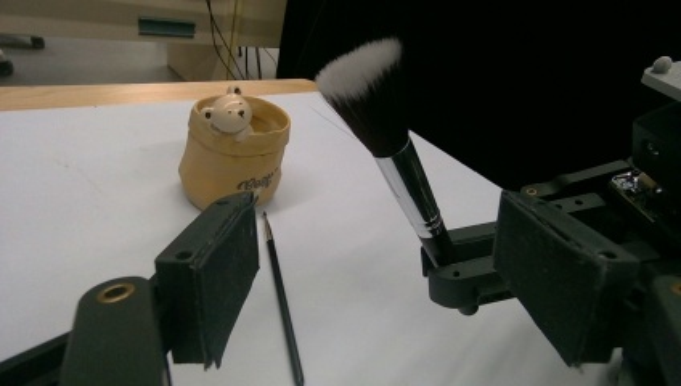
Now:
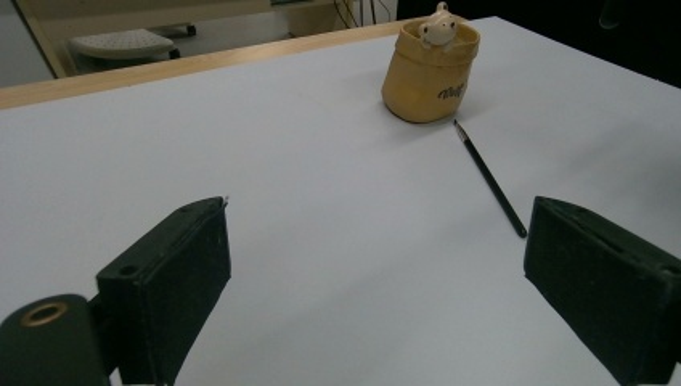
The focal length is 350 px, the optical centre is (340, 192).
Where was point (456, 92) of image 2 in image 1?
[264, 182]
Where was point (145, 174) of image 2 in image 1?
out of view
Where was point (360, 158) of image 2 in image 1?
[114, 268]
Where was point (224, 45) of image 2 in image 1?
[81, 67]
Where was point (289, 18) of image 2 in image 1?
[169, 51]
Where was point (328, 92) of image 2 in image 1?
[113, 164]
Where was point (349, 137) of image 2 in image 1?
[112, 234]
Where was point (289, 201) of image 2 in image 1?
out of view
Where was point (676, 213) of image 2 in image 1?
[470, 331]
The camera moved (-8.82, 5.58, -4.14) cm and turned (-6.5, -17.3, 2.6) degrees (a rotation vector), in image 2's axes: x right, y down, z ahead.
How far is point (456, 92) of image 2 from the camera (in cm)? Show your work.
Same point in image 1: (264, 182)
Lens distortion: small
Corrected for the turn = (264, 182) rotated by (6.5, 17.3, -2.6) degrees = (370, 143)
Parallax in x = 370 - 456 = -86 px
Pixels from centre = 370 - 340 = 30 px
Depth = (focal length * move right - pixels from centre * move ahead) / parallax = (350 * (-8.82) - 30 * (-4.14)) / (-86) = (-3087 - (-124.2)) / (-86) = -2962.8 / (-86) = 34.5 cm
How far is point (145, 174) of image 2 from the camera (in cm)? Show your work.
Same point in image 1: out of view, so can't triangulate
Depth by eye ≈ 27.2 cm
